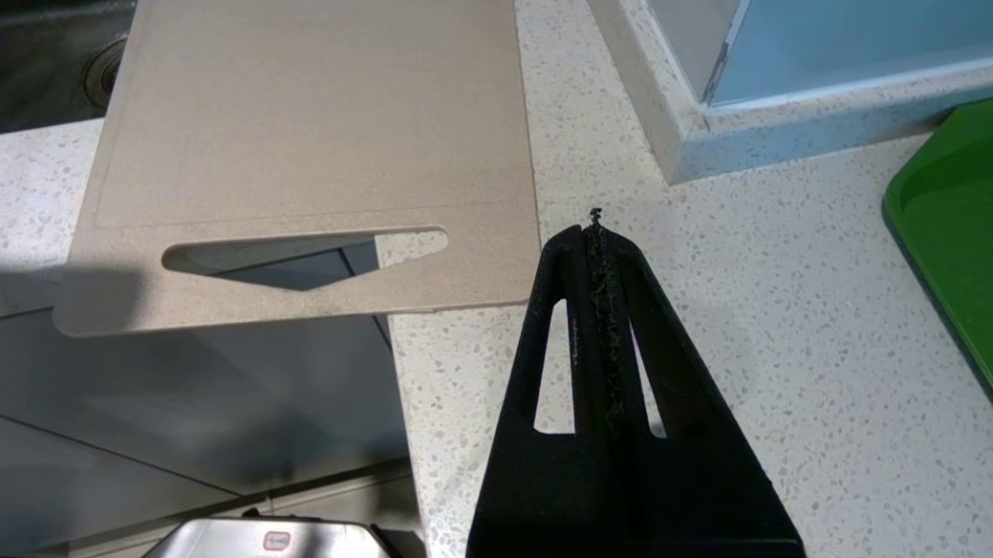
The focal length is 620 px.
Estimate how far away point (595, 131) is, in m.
0.38
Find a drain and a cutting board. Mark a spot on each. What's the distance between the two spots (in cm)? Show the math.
Drain: at (94, 69), depth ≈ 64.6 cm
Cutting board: at (314, 117), depth ≈ 37.4 cm
Offset across the image ≈ 35.0 cm
Depth offset = 64.6 - 37.4 = 27.2 cm
Distance = sqrt(offset across the image^2 + depth offset^2) = sqrt(35.0^2 + 27.2^2) = 44.3 cm
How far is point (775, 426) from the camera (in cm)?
30.1
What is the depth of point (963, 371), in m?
0.32
